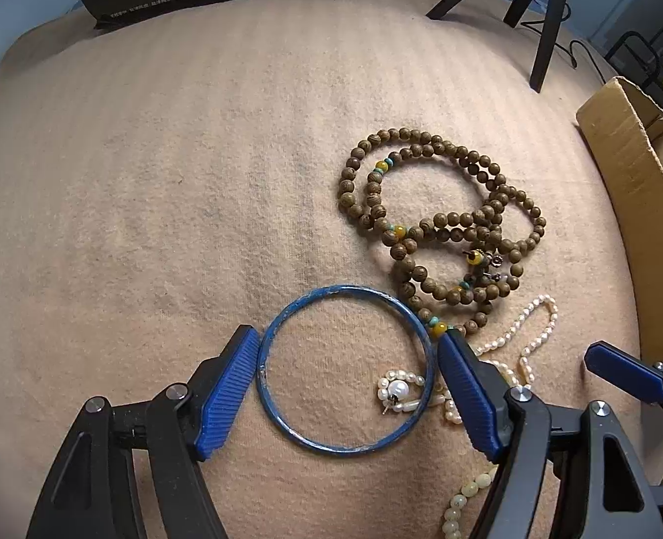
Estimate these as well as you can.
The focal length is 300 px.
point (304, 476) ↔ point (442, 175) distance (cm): 15
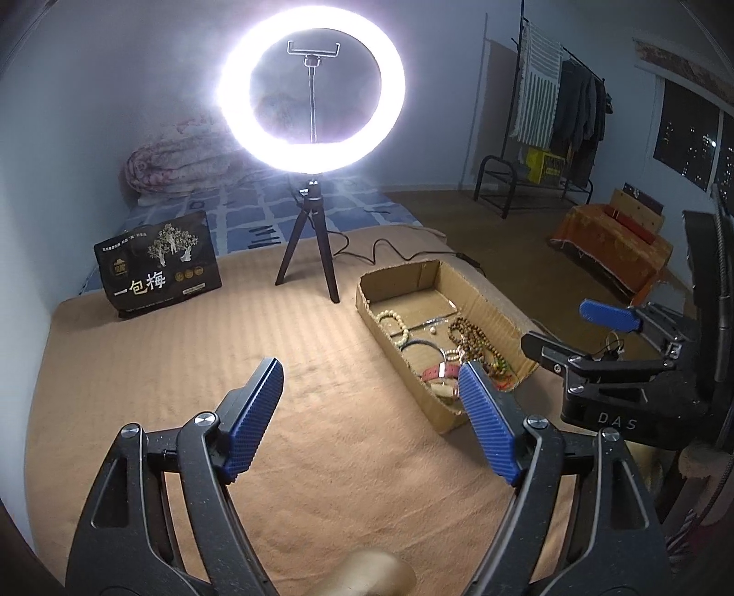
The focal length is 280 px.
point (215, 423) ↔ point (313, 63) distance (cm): 40
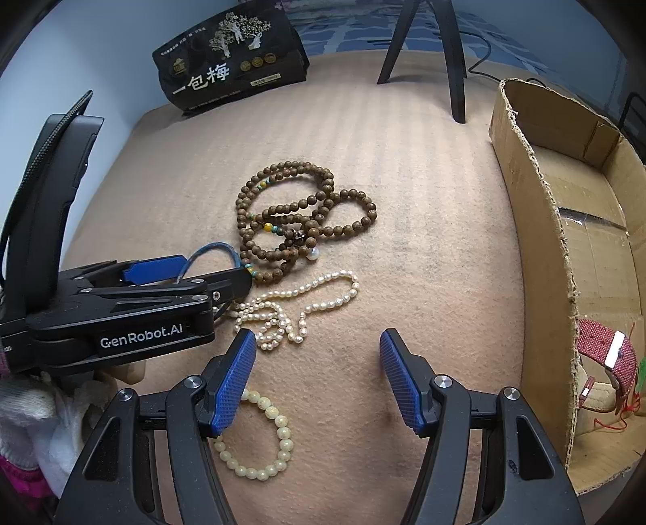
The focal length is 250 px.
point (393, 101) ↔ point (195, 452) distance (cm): 30
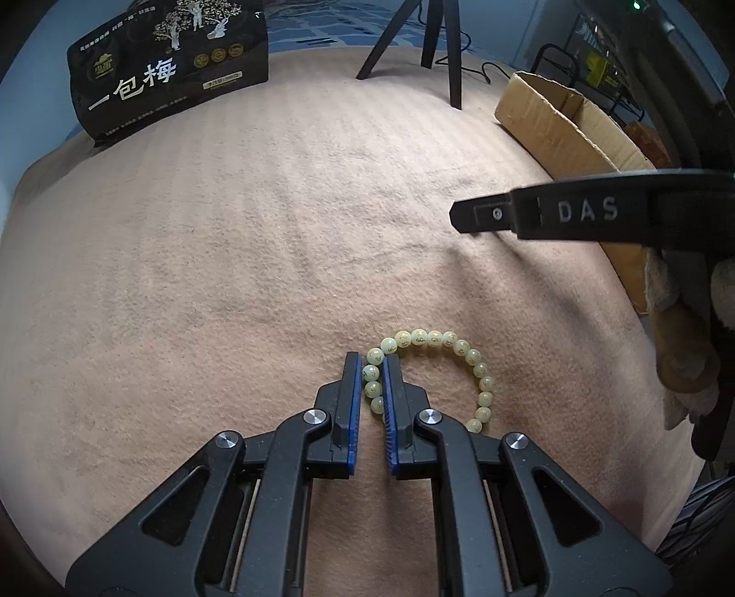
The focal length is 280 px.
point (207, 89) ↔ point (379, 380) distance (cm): 33
